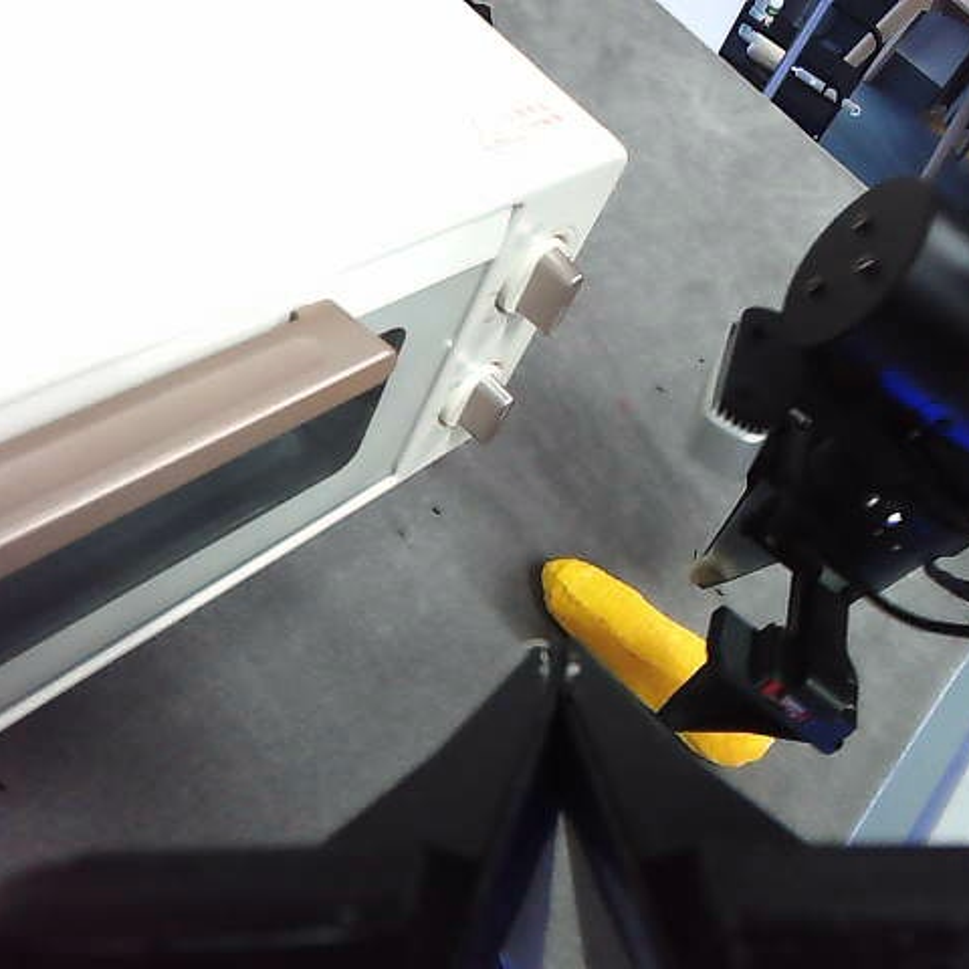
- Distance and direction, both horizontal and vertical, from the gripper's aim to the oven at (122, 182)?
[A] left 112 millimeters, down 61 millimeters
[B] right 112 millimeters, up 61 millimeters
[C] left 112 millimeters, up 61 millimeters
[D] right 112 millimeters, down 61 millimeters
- C
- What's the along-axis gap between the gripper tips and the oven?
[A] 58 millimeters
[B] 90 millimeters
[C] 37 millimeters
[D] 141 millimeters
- D
